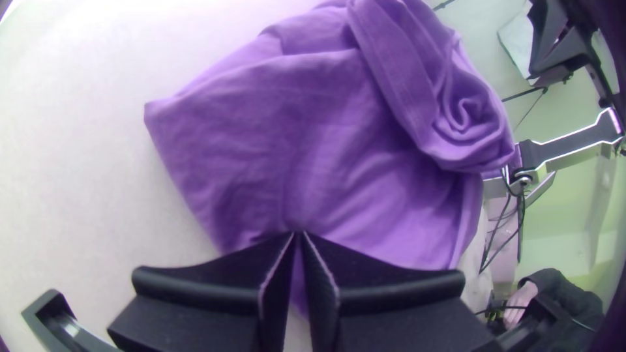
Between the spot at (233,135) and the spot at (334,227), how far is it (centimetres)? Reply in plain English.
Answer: That's roughly 7.2 centimetres.
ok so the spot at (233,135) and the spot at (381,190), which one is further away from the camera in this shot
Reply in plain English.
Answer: My answer is the spot at (381,190).
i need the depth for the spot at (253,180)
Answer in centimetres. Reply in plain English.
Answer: Roughly 10.3 centimetres from the viewpoint.
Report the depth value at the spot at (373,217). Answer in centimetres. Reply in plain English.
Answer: 12.2 centimetres, roughly.
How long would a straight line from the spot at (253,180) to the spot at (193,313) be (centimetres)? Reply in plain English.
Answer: It's about 7.3 centimetres.
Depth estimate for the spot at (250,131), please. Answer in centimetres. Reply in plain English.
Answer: 10.1 centimetres.
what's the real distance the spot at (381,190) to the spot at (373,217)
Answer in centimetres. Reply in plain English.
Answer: Approximately 1.7 centimetres.
